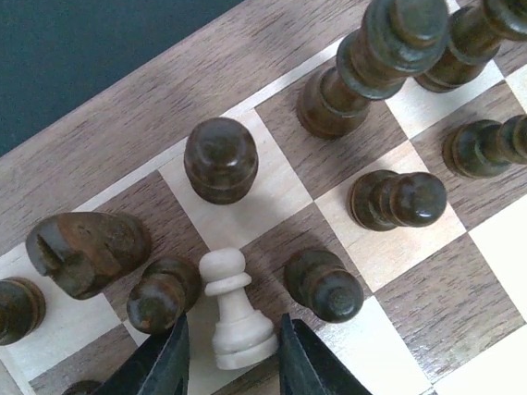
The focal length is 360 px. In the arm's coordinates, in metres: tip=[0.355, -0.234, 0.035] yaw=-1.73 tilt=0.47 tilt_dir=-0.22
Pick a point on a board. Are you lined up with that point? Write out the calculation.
Board: at (435, 341)
Spot straight below the gripper: (235, 337)
Offset right in the picture: about 0.054 m
Offset up in the picture: about -0.001 m
Picture right, in the arm's axes = (cos(yaw), sin(yaw)) = (cos(-1.73), sin(-1.73)) = (-0.159, -0.987)
Picture up, in the arm's axes = (-sin(yaw), cos(yaw)) = (0.987, -0.159)
Move = offset right * picture right + offset up * picture up = 0.054 * (-0.159, -0.987) + (-0.001) * (0.987, -0.159) = (-0.010, -0.053) m
New position = tip + move = (0.355, -0.234) + (-0.010, -0.053) = (0.345, -0.287) m
Length of the move = sqrt((-0.010)^2 + (-0.053)^2) = 0.054 m
Lined up (within 0.02 m)? 0.054 >= 0.02, so no
